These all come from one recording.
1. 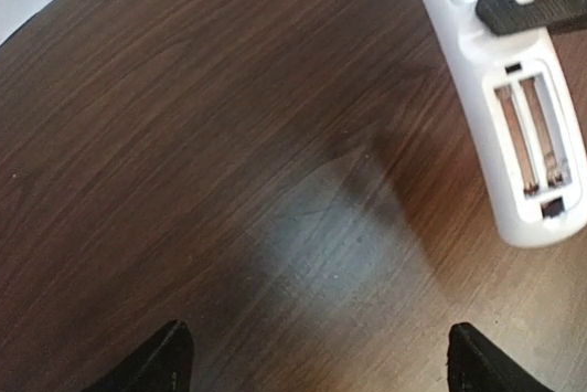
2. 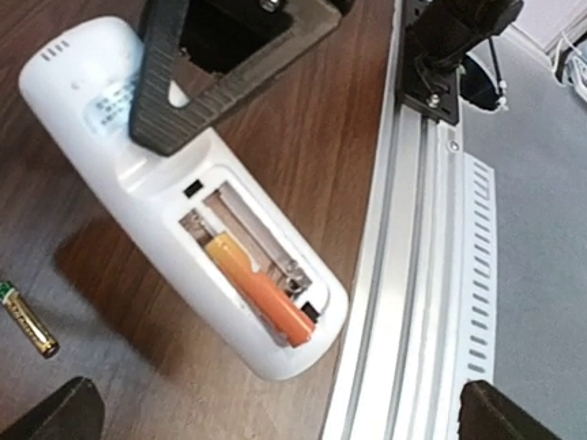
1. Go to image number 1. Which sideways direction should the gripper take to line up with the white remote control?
right
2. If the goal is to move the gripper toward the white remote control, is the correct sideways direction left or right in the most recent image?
left
